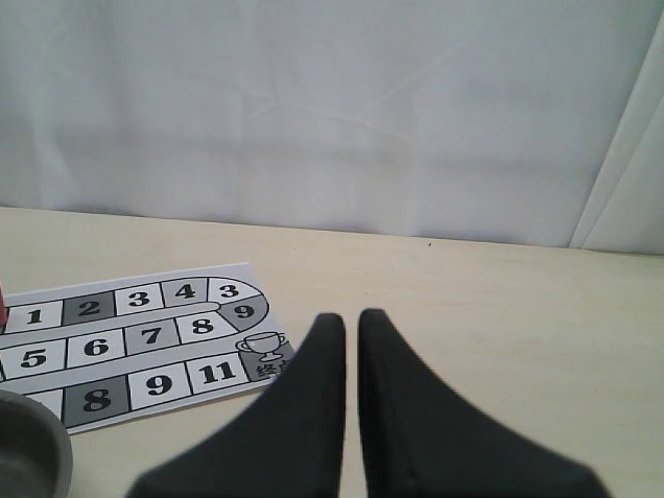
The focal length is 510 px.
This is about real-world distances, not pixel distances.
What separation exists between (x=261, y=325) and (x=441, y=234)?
33.0cm

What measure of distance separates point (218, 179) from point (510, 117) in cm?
39.1

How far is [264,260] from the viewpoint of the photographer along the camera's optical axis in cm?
63.2

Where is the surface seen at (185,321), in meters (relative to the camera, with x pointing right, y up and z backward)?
(-0.144, -0.070, -0.508)

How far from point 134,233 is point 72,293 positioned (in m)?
0.152

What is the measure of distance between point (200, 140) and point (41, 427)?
43.0 cm

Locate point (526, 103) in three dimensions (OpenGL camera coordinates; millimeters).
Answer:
(245, 183, -645)

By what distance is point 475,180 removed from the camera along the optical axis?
693 millimetres

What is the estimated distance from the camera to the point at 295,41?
0.616m

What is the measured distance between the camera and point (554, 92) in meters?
0.639

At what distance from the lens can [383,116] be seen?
656 mm

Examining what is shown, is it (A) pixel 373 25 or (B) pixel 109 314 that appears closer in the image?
(B) pixel 109 314

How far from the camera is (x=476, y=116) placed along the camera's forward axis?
654 millimetres

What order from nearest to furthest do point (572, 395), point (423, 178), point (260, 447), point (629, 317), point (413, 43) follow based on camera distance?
point (260, 447)
point (572, 395)
point (629, 317)
point (413, 43)
point (423, 178)

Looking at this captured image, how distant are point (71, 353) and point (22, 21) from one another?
422 millimetres

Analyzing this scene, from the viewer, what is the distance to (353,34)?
0.612 m

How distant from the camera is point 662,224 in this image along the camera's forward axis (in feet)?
2.333

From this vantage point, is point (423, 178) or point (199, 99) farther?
point (423, 178)

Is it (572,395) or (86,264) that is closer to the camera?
(572,395)

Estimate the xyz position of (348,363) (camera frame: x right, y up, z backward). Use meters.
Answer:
(0.003, -0.025, -0.112)

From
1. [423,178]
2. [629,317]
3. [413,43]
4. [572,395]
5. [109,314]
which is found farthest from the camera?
[423,178]

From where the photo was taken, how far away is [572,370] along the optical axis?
485 millimetres

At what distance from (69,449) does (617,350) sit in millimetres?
485
